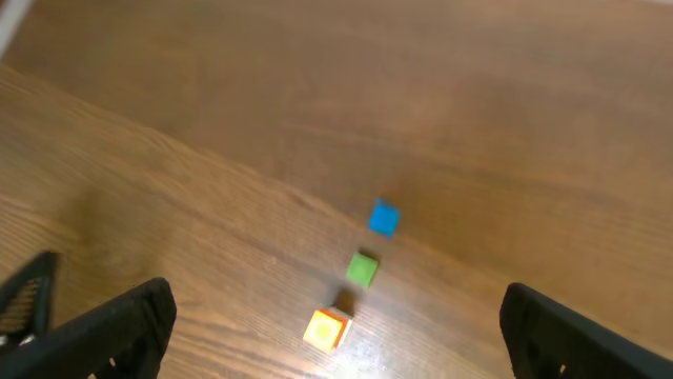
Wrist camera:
### Check whether the blue cube at (384, 219) measures more than 0.01 m from side to side. Write 1 for yes and 0 for no.
1

### Identify the one closer to the camera: the blue cube at (384, 219) or the small orange cube at (330, 322).
Pretty sure it's the small orange cube.

### Tell me if the small green cube at (363, 266) would slide into a 0.06 m opening without touching the sides. Write 1 for yes and 0 for no.
1

### How far is the small green cube at (363, 266) from where the picture was taken (meters)?
It's 0.351 m away.

### How far does the small green cube at (363, 266) sit from the small orange cube at (330, 322) (meters)?
Approximately 0.076 m.

